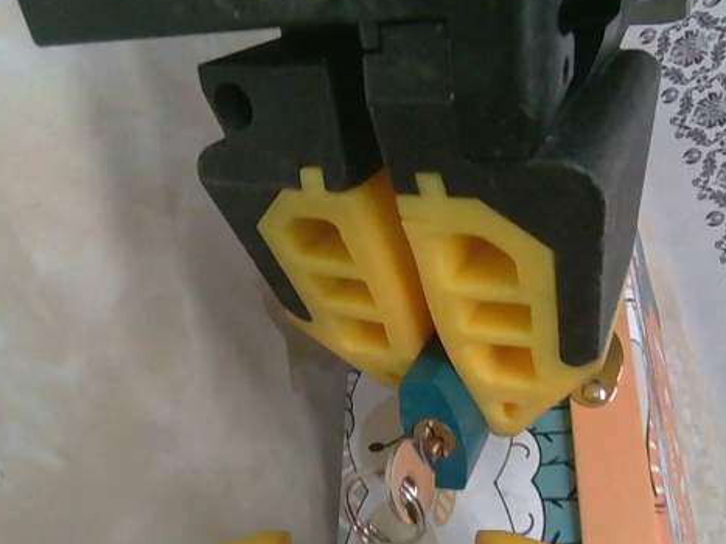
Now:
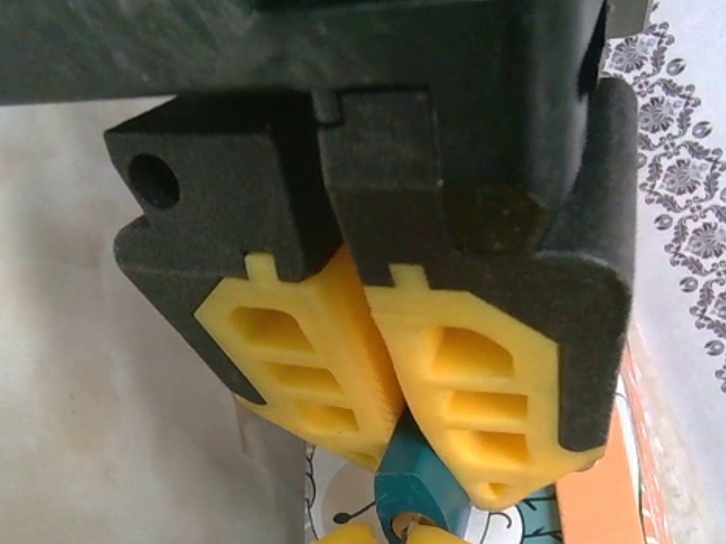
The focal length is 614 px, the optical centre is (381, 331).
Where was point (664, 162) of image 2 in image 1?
[719, 157]
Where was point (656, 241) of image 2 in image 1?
[706, 237]
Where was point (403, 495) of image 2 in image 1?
[429, 395]
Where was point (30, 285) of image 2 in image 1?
[118, 225]
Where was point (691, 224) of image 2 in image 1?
out of view
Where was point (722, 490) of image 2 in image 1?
out of view
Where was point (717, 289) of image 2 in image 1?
out of view
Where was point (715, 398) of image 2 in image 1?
out of view
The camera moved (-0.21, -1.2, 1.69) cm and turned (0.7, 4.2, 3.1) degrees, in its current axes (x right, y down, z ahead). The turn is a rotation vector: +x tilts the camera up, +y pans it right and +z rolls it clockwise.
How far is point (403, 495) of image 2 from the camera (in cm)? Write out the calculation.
Match in image 1: (429, 395)
Lens distortion: small
With the camera's turn undone = (429, 395) rotated by (-0.7, -4.2, -3.1) degrees = (388, 401)
Disparity in y = 401 - 495 = -94 px
Pixels from centre = 401 - 331 = 70 px
Depth = (focal length × move down - pixels from centre × move ahead) / disparity = (614 × (-1.2) - 70 × 1.69) / (-94) = (-736.8 - 118.3) / (-94) = -855.1 / (-94) = 9.1 cm
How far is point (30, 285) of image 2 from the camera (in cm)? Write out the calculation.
Match in image 1: (118, 225)
Lens distortion: small
With the camera's turn undone = (118, 225) rotated by (-0.7, -4.2, -3.1) degrees = (58, 245)
Disparity in y = 245 - 285 = -40 px
Pixels from centre = 245 - 331 = -86 px
Depth = (focal length × move down - pixels from centre × move ahead) / disparity = (614 × (-1.2) - (-86) × 1.69) / (-40) = (-736.8 - (-145.34)) / (-40) = -591.46 / (-40) = 14.8 cm
